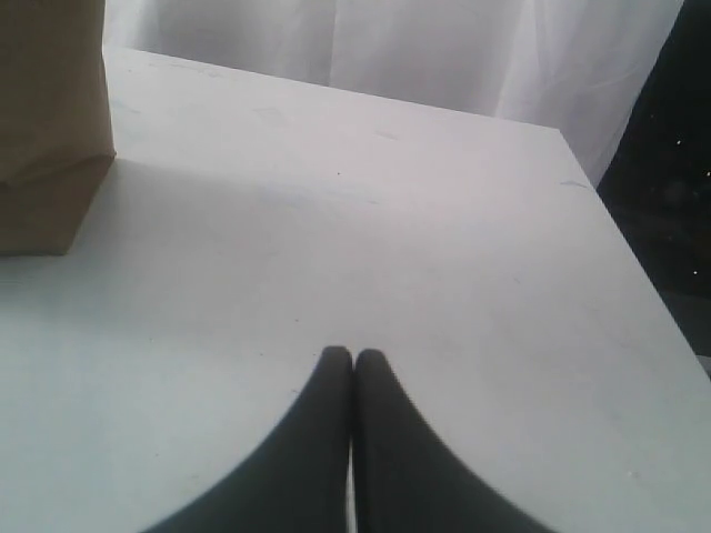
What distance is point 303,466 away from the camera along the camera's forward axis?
0.238 feet

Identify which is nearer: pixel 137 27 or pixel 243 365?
pixel 243 365

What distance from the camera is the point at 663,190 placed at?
193.0cm

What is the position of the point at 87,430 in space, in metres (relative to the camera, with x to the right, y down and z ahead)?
(-0.132, 0.092, 0.273)

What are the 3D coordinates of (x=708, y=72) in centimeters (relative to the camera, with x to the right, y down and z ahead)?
(96.0, -46.6, 149.8)

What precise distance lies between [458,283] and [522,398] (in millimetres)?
107

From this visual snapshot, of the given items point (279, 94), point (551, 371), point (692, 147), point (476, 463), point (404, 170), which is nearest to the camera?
point (476, 463)

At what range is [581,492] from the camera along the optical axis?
28.7cm

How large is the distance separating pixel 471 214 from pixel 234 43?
44.6 cm

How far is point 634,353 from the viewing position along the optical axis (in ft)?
1.25

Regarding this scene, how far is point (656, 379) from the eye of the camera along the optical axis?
0.36 metres

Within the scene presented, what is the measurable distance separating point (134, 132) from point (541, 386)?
0.42 metres

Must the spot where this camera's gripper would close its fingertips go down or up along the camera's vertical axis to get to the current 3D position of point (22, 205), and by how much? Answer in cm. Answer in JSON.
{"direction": "up", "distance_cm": 5.6}

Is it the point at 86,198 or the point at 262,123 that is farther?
the point at 262,123

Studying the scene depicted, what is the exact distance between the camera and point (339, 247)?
1.415ft

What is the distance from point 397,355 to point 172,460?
5.64 inches

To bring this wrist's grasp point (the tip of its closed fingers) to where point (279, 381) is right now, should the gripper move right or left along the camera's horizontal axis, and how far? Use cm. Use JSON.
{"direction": "left", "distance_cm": 4.2}

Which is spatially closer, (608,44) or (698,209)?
(608,44)

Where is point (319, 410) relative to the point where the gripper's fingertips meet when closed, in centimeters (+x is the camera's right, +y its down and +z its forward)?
(-0.5, -0.5, -3.2)

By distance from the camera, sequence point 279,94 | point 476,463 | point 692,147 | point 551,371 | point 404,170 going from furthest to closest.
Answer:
point 692,147 > point 279,94 > point 404,170 > point 551,371 > point 476,463

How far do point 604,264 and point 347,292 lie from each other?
0.23 metres

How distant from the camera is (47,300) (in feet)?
1.11

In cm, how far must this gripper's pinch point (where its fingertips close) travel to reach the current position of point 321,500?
5.6

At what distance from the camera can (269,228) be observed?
0.44 meters

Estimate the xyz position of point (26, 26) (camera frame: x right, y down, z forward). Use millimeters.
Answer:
(-168, -112, 283)

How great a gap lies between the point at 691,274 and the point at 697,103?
1.860ft

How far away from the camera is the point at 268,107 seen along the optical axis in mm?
633
